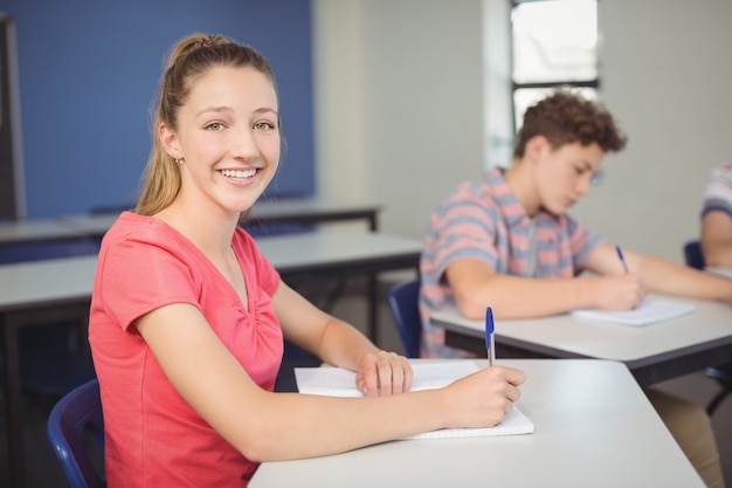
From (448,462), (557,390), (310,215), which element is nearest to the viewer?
(448,462)

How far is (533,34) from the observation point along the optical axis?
5.87 meters

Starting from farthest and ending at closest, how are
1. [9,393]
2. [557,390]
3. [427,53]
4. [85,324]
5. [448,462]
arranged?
[427,53]
[85,324]
[9,393]
[557,390]
[448,462]

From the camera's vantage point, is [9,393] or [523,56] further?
[523,56]

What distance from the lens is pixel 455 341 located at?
2145 mm

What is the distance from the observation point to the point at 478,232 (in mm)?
2281

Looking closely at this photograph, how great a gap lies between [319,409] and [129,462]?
35 cm

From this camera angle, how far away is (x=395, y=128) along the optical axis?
249 inches

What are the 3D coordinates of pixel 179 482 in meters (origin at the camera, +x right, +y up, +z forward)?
(-0.29, -0.37, 1.40)

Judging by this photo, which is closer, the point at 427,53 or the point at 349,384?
the point at 349,384

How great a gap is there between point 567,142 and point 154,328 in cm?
141

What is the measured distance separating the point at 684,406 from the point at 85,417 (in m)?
1.45

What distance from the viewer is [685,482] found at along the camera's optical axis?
1146 mm

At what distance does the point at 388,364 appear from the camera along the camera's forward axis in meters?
1.55

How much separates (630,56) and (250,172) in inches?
168

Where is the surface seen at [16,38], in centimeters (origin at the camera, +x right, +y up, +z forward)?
(-200, 118, 513)

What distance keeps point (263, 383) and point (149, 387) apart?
0.72 ft

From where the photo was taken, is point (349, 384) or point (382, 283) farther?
point (382, 283)

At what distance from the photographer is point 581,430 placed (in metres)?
1.36

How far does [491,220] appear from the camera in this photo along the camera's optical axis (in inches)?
91.7

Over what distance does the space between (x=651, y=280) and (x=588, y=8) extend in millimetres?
3492

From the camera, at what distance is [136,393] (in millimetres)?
1387

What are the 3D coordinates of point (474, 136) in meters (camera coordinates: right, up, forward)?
(0.71, 0.71, 5.88)
